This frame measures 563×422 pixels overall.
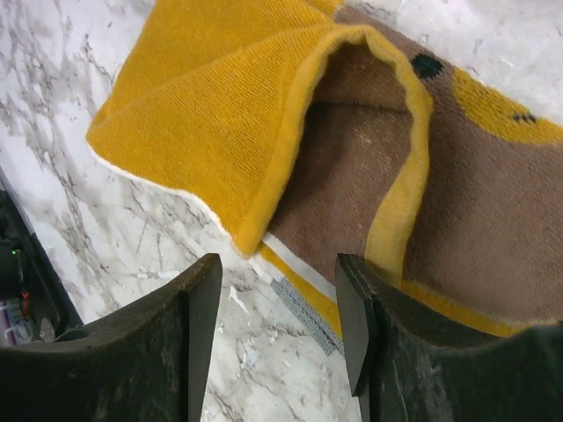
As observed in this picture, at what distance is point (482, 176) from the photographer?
0.404 feet

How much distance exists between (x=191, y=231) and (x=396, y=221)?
152 mm

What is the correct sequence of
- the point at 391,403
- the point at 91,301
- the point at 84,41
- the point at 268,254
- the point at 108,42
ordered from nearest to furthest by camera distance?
the point at 391,403
the point at 268,254
the point at 108,42
the point at 84,41
the point at 91,301

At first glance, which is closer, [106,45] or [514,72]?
[514,72]

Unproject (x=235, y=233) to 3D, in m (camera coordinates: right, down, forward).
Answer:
(-0.022, 0.011, 0.188)

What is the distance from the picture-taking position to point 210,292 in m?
0.127

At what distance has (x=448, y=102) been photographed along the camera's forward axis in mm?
125

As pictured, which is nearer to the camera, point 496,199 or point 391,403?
point 391,403

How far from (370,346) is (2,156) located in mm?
516

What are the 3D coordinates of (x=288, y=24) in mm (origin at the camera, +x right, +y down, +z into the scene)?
(3, -78, 158)

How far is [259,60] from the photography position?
0.468 ft

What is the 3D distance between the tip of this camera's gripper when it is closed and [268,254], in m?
0.036

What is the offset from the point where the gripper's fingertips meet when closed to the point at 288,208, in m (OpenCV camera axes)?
(0.004, -0.020, 0.018)

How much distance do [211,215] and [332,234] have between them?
0.245 ft

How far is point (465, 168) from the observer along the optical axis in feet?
0.412

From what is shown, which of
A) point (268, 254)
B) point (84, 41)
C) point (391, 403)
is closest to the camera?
point (391, 403)

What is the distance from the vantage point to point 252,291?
0.698 ft

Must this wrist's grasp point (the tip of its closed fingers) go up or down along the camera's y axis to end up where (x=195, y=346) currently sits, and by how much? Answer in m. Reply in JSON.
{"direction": "down", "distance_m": 0.019}

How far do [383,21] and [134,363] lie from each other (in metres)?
0.150

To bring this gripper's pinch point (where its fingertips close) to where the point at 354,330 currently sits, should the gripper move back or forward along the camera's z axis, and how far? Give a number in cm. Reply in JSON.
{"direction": "back", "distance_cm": 4.2}

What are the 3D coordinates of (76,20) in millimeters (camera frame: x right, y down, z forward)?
(-167, -155, 315)

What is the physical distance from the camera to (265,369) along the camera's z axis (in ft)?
0.696

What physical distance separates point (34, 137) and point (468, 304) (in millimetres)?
420

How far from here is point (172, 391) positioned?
3.47 inches

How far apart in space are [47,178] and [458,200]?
38.3 cm

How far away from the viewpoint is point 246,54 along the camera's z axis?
0.479ft

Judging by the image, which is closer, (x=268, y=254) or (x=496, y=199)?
(x=496, y=199)
